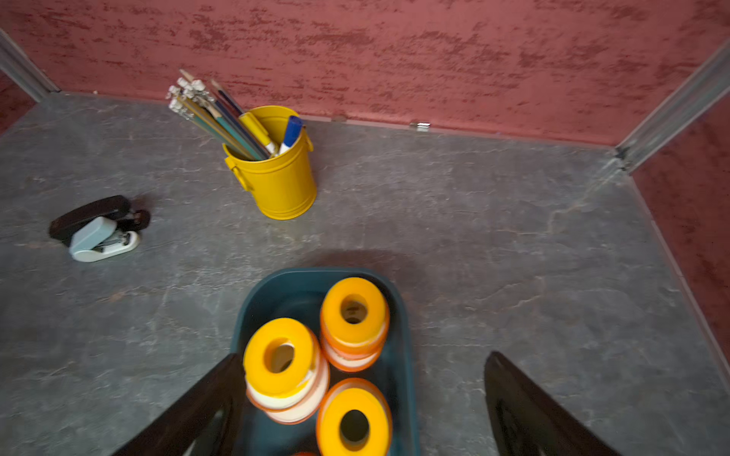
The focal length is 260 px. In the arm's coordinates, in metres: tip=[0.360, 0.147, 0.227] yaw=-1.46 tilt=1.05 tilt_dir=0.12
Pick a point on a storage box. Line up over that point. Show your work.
Storage box: at (315, 272)
Spot straight below the gripper: (365, 392)
Error right in the picture ~ -0.052 m
Error up in the picture ~ 0.100 m
Picture right, in the arm's axes = (cos(yaw), sin(yaw)) = (cos(-1.46), sin(-1.46)) = (0.111, -0.994)
Picture up, in the arm's axes = (-sin(yaw), cos(yaw)) = (0.994, 0.111)
Move = error right * picture right + error up * picture up = -0.052 * (0.111, -0.994) + 0.100 * (0.994, 0.111) = (0.094, 0.063) m
New position = tip + move = (0.360, 0.147) + (0.094, 0.063) = (0.454, 0.210) m
Distance to move = sqrt(0.094**2 + 0.063**2) = 0.113 m
Already lined up (within 0.02 m)? 0.113 >= 0.02, so no
